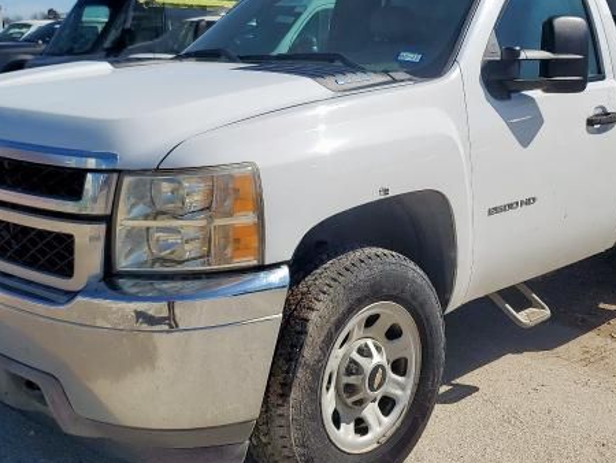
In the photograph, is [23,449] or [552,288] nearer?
[23,449]

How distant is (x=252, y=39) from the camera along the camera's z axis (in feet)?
14.5

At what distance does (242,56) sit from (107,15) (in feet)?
27.1

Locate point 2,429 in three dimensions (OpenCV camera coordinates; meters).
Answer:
(-1.31, 0.84, 3.88)

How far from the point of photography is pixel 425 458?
363cm

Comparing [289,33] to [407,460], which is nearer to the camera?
[407,460]

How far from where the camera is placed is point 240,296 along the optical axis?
9.06ft

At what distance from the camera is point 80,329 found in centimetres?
274

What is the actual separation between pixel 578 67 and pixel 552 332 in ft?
6.43

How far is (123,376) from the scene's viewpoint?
2741 mm

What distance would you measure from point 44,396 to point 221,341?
24.2 inches

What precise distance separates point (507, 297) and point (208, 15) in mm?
8315

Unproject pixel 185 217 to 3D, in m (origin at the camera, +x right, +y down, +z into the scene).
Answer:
(-0.38, -0.05, 2.74)

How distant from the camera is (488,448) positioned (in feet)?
12.1

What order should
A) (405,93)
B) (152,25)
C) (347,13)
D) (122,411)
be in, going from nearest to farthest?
(122,411) → (405,93) → (347,13) → (152,25)

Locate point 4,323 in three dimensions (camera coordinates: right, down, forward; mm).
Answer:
(-993, 300, 2944)

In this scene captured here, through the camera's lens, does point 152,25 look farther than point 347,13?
Yes

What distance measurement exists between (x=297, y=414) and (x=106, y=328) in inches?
28.7

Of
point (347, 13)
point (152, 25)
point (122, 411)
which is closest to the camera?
point (122, 411)

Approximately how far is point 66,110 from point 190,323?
0.89 metres

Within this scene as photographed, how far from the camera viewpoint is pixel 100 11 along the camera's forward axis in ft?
39.2

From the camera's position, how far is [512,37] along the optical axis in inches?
157

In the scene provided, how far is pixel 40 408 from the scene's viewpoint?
295cm
